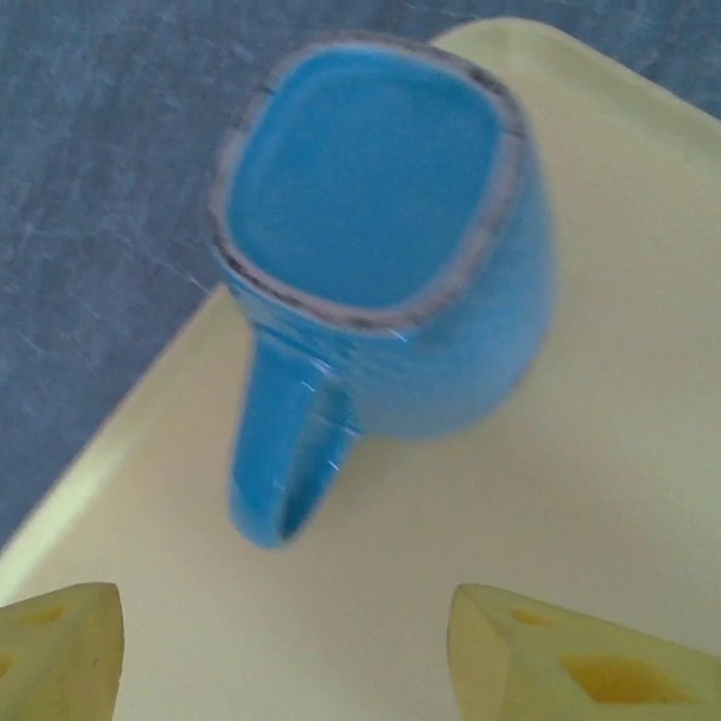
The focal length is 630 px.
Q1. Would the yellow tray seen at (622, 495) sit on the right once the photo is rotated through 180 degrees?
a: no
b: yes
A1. a: no

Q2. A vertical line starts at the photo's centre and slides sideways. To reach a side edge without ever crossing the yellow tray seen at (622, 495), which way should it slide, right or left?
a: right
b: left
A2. b: left

